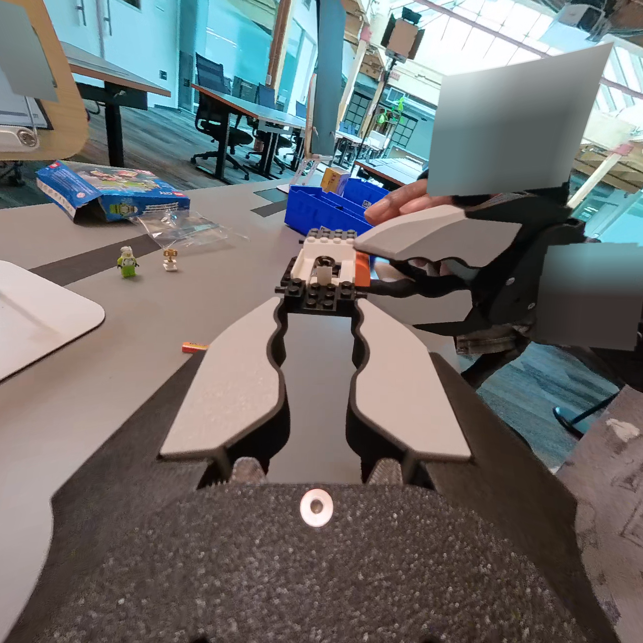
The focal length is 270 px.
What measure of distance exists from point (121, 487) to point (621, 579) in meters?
0.311

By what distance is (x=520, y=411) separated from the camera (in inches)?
69.11

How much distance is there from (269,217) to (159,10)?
618.5cm

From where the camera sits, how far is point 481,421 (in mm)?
70

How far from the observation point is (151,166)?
2.706 m

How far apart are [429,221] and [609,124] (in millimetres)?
7758

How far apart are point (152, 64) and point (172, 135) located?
72.18 inches

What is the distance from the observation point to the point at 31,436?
0.210 m

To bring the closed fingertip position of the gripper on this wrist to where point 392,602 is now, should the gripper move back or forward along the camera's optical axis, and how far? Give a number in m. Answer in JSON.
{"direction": "back", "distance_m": 0.105}

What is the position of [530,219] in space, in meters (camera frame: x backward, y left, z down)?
(-0.148, -0.115, -0.056)

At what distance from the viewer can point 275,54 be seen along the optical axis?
4286 mm

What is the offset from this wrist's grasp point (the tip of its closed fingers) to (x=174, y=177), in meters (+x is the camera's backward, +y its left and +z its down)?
(-2.565, 1.476, -1.438)

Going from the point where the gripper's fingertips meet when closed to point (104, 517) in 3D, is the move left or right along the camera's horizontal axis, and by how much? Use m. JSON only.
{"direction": "left", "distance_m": 0.039}

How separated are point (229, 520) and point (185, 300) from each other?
15.29 inches

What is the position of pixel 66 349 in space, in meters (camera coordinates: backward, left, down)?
(-0.272, 0.257, 0.028)

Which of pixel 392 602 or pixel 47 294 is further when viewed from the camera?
pixel 47 294

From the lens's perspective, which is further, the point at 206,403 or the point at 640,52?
the point at 640,52

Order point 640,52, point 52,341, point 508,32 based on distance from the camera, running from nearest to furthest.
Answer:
1. point 52,341
2. point 640,52
3. point 508,32

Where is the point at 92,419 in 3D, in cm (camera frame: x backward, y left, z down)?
(-23.4, 19.8, 8.5)

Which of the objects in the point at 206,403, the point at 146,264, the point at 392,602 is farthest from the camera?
the point at 146,264

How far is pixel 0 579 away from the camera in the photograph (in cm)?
15.6

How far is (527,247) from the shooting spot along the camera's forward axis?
0.157 metres

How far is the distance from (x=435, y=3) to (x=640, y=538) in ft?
23.062

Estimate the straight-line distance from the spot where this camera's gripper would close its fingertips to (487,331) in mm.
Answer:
317

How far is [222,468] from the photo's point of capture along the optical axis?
0.205ft

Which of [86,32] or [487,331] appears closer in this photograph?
[487,331]

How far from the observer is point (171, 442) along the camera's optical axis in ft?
0.207
